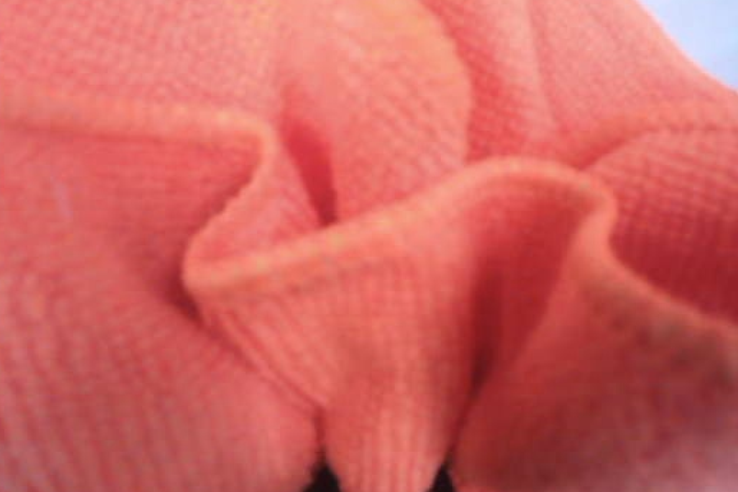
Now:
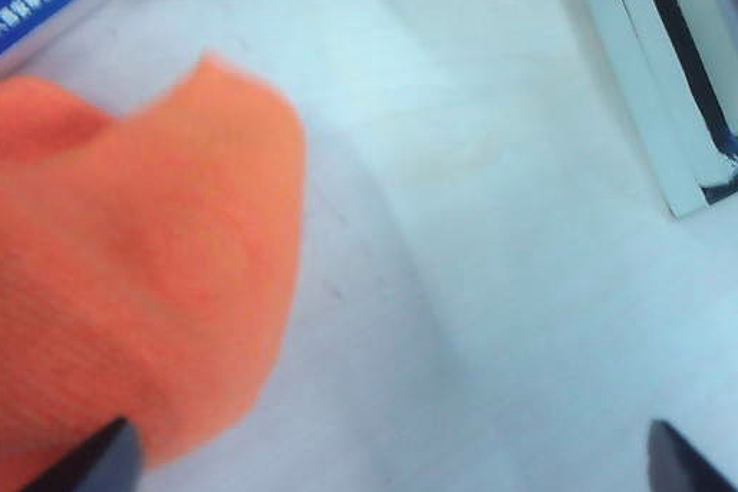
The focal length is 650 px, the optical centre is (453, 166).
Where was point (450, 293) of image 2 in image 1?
out of view
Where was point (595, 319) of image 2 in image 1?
out of view
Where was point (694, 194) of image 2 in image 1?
out of view
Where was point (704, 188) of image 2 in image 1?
out of view
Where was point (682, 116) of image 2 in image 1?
out of view
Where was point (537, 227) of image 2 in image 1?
out of view
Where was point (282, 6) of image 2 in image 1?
out of view
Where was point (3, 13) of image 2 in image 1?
out of view
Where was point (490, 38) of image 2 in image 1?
out of view
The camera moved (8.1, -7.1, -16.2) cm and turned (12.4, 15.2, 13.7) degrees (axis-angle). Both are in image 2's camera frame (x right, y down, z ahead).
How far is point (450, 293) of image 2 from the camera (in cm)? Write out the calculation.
Same point in image 1: out of view, so can't triangulate
Estimated depth ≈ 32.9 cm
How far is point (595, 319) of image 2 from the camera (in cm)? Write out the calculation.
Same point in image 1: out of view, so can't triangulate
Estimated depth ≈ 36.9 cm
